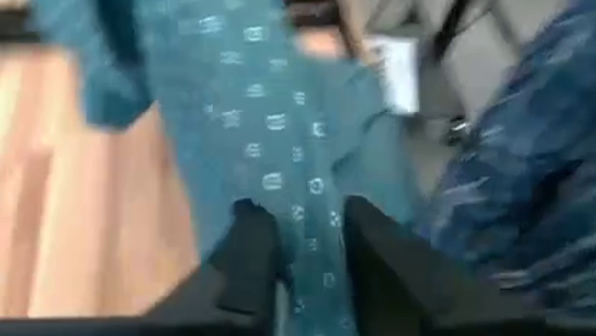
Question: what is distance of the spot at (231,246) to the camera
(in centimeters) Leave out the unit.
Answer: 7.8

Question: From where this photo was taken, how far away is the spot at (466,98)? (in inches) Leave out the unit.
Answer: 65.2

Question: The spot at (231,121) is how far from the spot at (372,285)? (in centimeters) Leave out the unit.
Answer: 5.3

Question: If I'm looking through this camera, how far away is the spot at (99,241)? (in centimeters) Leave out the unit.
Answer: 50.1

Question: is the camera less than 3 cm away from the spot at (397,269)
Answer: no

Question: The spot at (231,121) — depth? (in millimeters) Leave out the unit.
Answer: 117

